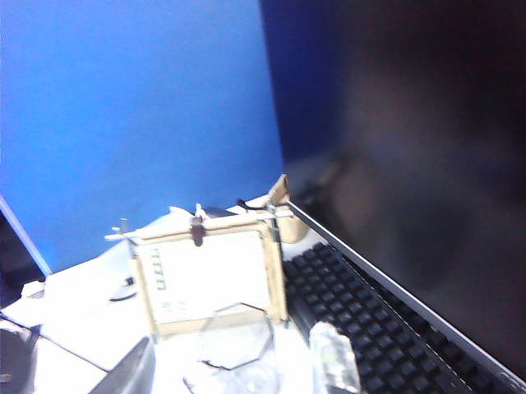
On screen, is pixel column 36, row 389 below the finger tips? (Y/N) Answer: Y.
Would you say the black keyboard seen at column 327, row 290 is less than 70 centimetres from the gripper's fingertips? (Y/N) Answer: Y.
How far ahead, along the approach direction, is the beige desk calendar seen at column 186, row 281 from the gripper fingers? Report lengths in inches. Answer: 12.2
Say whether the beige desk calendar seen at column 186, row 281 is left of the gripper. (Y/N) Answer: Y.
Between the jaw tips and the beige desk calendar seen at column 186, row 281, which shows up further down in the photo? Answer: The jaw tips.
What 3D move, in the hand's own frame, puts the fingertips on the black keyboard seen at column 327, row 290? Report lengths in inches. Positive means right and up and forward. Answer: 3.3, -11.8, 12.2
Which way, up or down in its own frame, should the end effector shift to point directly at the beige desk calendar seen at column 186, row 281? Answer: down
